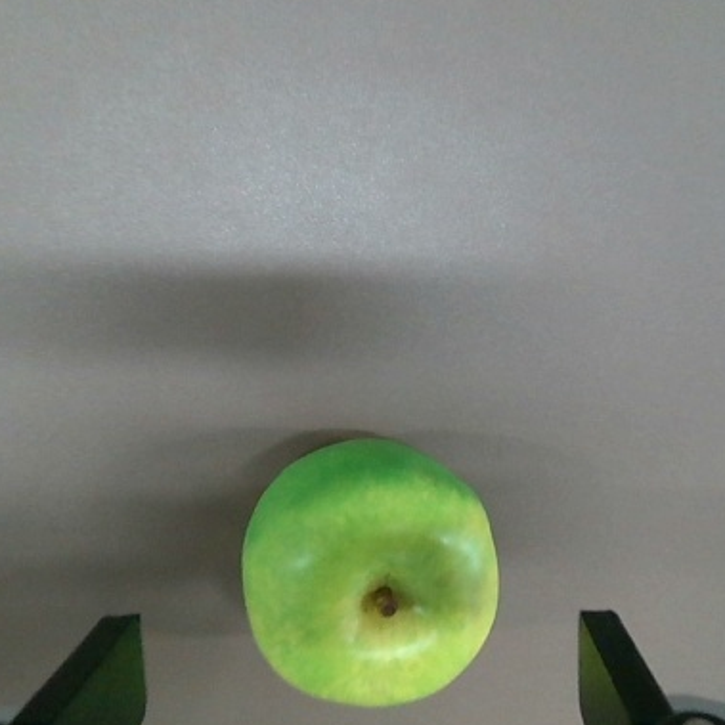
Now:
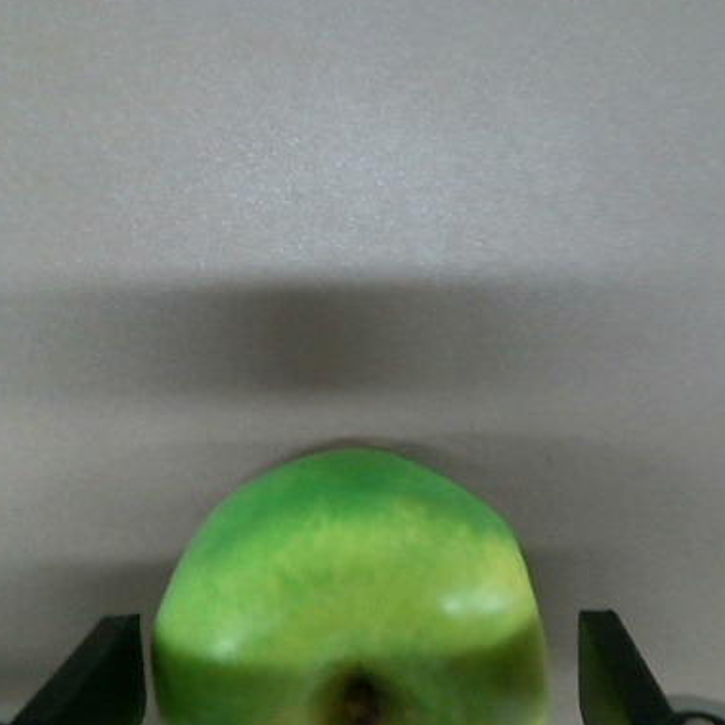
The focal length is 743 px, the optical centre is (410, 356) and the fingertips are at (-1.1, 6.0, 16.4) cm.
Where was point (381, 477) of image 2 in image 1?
[401, 458]
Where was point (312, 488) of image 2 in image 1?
[359, 464]
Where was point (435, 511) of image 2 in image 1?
[437, 481]
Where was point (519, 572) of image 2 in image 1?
[486, 523]
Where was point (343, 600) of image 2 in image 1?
[384, 533]
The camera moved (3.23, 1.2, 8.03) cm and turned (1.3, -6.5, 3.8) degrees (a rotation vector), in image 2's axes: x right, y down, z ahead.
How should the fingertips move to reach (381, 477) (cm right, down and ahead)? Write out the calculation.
Same point in image 1: (401, 458)
Lens distortion: small
With the camera's turn undone = (401, 458) rotated by (-1.3, 6.5, -3.8) degrees = (493, 473)
Shift in x = 493 - 381 = 112 px
Pixels from centre = 493 - 410 = 83 px
Depth = (focal length * move right - pixels from centre * move ahead) / shift = (743 * 3.23 - 83 * 8.03) / 112 = (2399.89 - 666.49) / 112 = 1733.4 / 112 = 15.5 cm
Right of the camera = (x - centre x) * depth / focal length = (381 - 410) * 15.5 / 743 = -0.6 cm
Down from the camera = (y - centre y) * depth / focal length = (477 - 356) * 15.5 / 743 = 2.5 cm
From the fingertips = (right, down, depth) - fingertips = (-0.6, 2.5, 15.5) - (-1.1, 6.0, 16.4) = (0.5, -3.5, -0.9) cm
Between the fingers? no
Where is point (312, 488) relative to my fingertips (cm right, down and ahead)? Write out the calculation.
Same point in image 1: (359, 464)
Lens distortion: small
With the camera's turn undone = (359, 464) rotated by (-1.3, 6.5, -3.8) degrees = (451, 482)
Shift in x = 451 - 312 = 139 px
Pixels from centre = 451 - 410 = 41 px
Depth = (focal length * move right - pixels from centre * move ahead) / shift = (743 * 3.23 - 41 * 8.03) / 139 = (2399.89 - 329.23) / 139 = 2070.66 / 139 = 14.9 cm
Right of the camera = (x - centre x) * depth / focal length = (312 - 410) * 14.9 / 743 = -2.0 cm
Down from the camera = (y - centre y) * depth / focal length = (488 - 356) * 14.9 / 743 = 2.6 cm
From the fingertips = (right, down, depth) - fingertips = (-2.0, 2.6, 14.9) - (-1.1, 6.0, 16.4) = (-0.9, -3.4, -1.5) cm
Between the fingers? no
